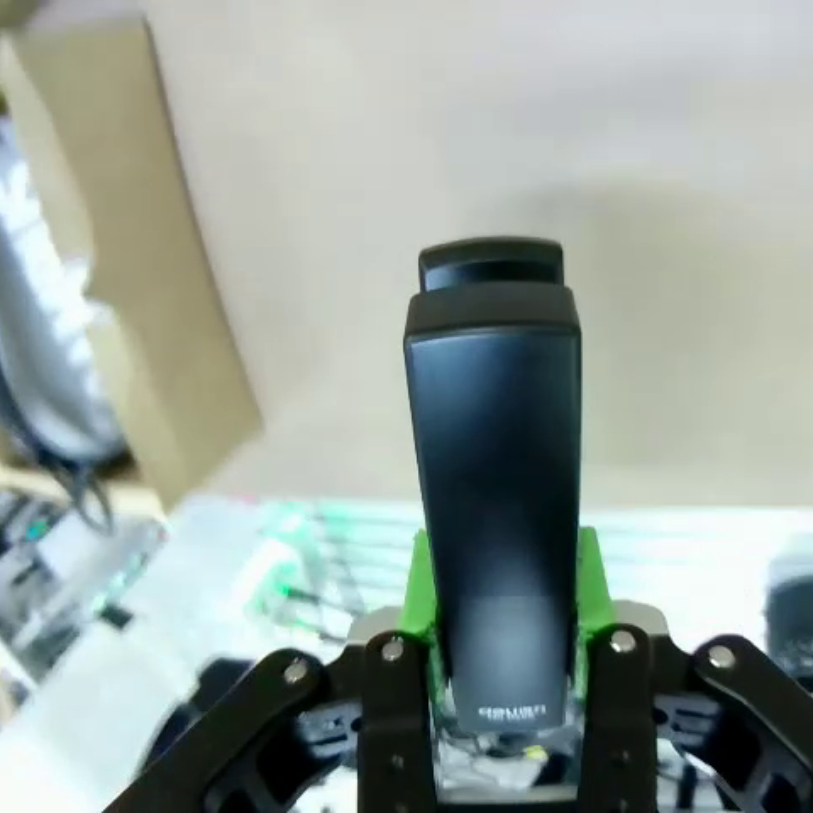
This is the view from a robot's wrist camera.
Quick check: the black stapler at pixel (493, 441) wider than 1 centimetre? yes
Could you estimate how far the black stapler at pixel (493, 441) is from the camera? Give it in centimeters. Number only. 10.4
